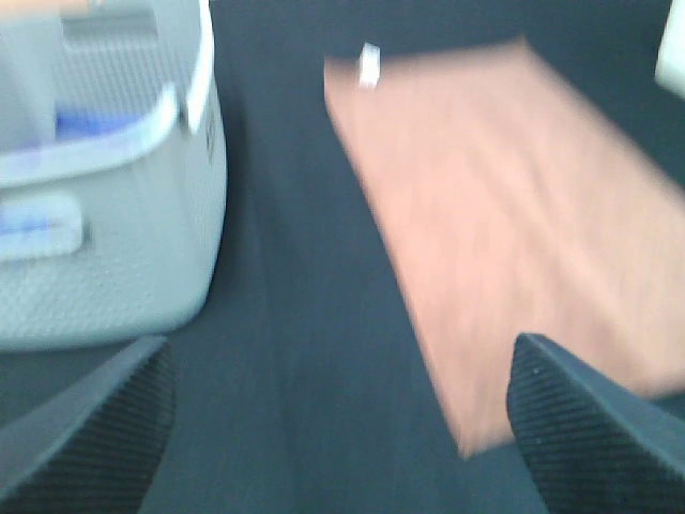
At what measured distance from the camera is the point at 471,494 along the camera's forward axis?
0.367 metres

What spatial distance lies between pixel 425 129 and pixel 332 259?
0.262m

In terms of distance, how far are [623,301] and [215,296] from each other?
0.376 meters

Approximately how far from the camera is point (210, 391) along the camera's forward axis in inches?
16.77

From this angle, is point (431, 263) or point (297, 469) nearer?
point (297, 469)

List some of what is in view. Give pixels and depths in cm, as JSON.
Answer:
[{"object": "towel", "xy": [503, 214], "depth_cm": 57.3}]

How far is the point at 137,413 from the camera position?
100 millimetres

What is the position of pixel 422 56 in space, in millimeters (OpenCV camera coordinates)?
(129, -281, 841)

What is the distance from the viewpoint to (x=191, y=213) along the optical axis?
433 millimetres

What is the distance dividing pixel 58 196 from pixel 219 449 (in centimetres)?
21.1

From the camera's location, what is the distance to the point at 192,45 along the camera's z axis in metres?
0.607

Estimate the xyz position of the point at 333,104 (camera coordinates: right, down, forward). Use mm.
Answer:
(-10, -182, 746)

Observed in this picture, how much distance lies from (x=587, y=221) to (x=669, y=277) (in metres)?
0.095

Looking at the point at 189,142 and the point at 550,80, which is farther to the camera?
the point at 550,80

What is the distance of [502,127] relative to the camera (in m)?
0.693

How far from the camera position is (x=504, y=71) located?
799mm

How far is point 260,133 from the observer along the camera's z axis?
696mm
